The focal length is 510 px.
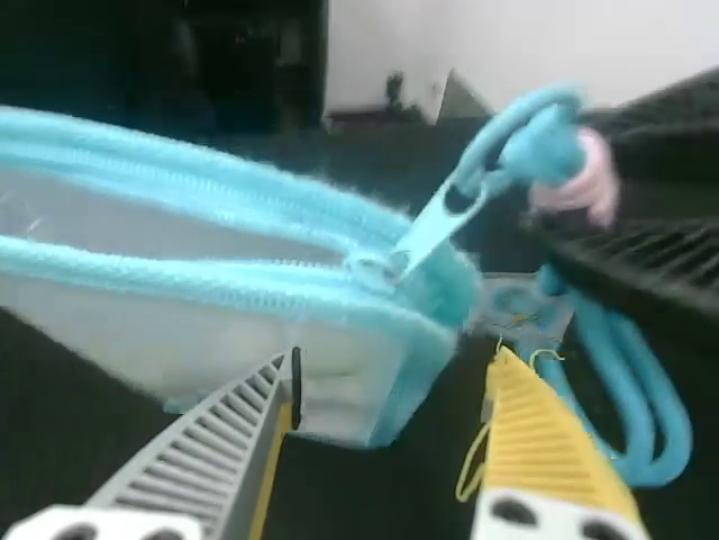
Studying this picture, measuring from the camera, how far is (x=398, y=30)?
1.178 meters

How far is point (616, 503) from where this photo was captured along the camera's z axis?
0.081 m

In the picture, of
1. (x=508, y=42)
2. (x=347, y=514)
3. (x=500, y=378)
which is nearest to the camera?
(x=500, y=378)

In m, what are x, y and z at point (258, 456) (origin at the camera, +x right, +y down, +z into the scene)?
(-0.017, 0.038, 0.100)

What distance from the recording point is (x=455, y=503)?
0.267 m

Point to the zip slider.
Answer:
(392, 264)

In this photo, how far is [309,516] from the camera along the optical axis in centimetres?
26.1

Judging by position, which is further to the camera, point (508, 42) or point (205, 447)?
point (508, 42)

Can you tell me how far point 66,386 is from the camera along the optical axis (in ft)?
1.026

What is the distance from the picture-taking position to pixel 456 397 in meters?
0.310

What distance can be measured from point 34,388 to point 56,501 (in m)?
0.077

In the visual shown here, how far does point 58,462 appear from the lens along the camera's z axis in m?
0.281

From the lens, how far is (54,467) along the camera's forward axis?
0.915 feet

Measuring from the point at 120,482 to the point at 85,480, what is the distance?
0.764 feet

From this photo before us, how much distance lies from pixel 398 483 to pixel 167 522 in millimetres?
223

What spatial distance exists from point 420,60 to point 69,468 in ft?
3.597

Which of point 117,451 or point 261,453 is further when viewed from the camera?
point 117,451

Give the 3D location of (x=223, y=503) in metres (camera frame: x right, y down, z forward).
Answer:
(-0.020, 0.039, 0.084)
